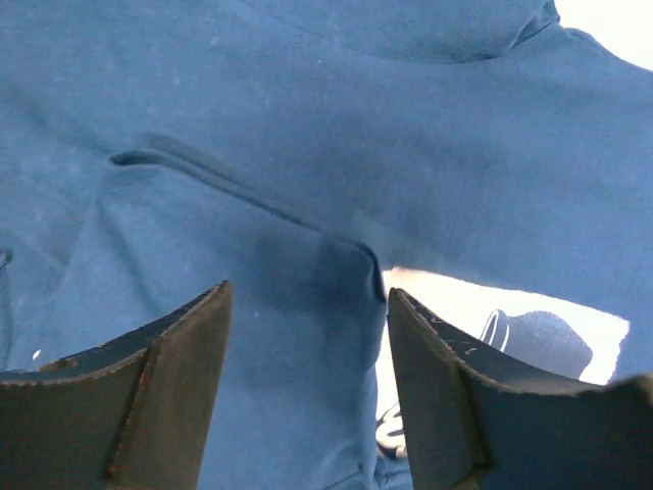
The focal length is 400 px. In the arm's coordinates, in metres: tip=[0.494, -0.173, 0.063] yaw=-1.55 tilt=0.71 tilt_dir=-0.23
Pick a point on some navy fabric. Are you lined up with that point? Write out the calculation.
Navy fabric: at (465, 138)
Spot straight below the gripper: (293, 265)
Gap right in the picture ≈ 0.084 m
Gap up in the picture ≈ 0.061 m
Picture right, in the arm's axes = (cos(yaw), sin(yaw)) = (cos(-1.55), sin(-1.55)) = (0.021, -1.000)
Picture up, in the arm's axes = (-sin(yaw), cos(yaw)) = (1.000, 0.021)
Move = gap right × picture right + gap up × picture up = 0.084 × (0.021, -1.000) + 0.061 × (1.000, 0.021) = (0.063, -0.083) m
Goal = tip + move = (0.494, -0.173) + (0.063, -0.083) = (0.557, -0.256) m
Length of the move = √(0.063² + (-0.083)²) = 0.104 m
Lined up (within 0.02 m)? 0.104 ≥ 0.02, so no
